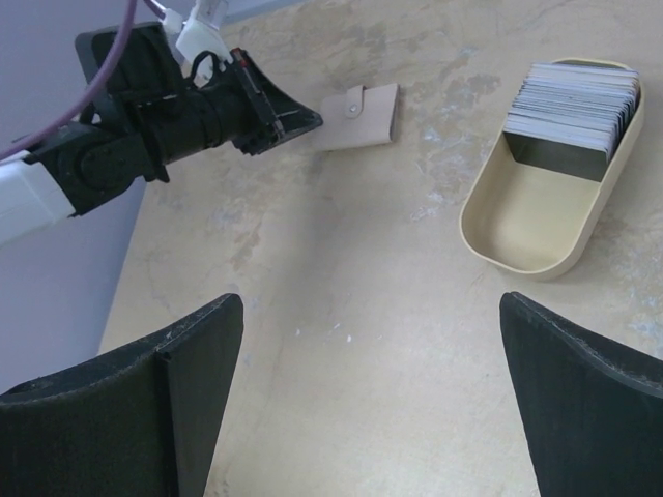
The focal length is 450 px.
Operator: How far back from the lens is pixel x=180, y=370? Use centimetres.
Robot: 11 cm
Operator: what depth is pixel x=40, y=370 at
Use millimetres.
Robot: 747 mm
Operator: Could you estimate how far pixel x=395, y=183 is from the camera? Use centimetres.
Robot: 49 cm
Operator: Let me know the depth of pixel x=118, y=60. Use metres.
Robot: 0.38 m
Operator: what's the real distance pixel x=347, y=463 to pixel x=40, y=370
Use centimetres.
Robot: 56 cm
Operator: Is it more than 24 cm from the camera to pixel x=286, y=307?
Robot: yes
